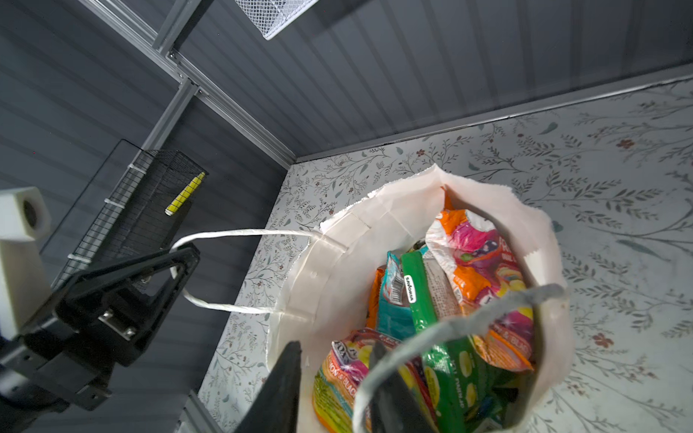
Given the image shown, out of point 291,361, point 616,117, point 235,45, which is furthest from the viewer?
point 235,45

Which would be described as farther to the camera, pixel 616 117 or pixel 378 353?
pixel 616 117

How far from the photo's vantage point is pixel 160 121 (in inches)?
24.04

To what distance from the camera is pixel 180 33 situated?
1.820ft

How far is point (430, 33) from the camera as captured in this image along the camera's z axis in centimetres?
42.4

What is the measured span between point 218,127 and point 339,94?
0.400 m

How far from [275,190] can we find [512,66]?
72.8 cm

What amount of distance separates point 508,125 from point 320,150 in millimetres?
544

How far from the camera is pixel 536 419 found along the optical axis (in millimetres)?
298

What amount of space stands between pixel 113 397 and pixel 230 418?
28.4cm

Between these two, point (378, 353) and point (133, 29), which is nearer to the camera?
point (378, 353)

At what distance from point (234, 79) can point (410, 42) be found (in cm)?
47.3

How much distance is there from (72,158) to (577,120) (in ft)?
3.114

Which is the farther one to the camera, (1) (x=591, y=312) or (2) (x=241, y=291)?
(2) (x=241, y=291)

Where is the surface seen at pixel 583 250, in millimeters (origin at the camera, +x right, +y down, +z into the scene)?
(302, 40, 335)

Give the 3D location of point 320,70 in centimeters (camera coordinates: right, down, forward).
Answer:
(-6.1, -30.8, 55.3)

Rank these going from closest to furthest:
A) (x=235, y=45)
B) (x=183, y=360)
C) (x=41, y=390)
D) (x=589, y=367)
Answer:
1. (x=41, y=390)
2. (x=589, y=367)
3. (x=235, y=45)
4. (x=183, y=360)

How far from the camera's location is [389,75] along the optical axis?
51.4 centimetres

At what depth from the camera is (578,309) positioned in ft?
1.036

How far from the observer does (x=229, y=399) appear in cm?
59.0

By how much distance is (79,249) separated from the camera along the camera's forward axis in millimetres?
505

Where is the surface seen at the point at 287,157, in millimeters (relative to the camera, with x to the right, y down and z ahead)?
(-221, -201, 901)

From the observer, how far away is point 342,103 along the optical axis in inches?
24.56
